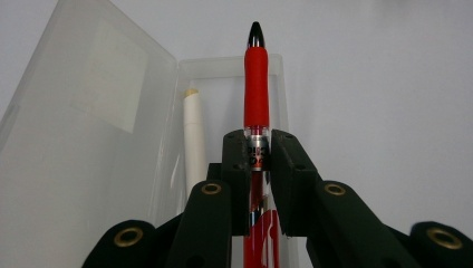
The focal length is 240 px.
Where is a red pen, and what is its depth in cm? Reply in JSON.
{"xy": [260, 243], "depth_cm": 8.5}
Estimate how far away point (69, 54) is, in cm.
10.8
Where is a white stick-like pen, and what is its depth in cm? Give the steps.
Position in the image: (194, 137)
Opposite edges: (185, 143), (204, 142)
Size in pixels = sqrt((204 - 185)**2 + (143 - 142)**2) = 19 px
Real size ~ 1.2 cm
Distance = focal length * real size / size in pixels = 240 * 1.2 / 19 = 15.2 cm
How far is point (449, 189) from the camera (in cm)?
13.6
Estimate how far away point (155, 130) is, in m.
0.153
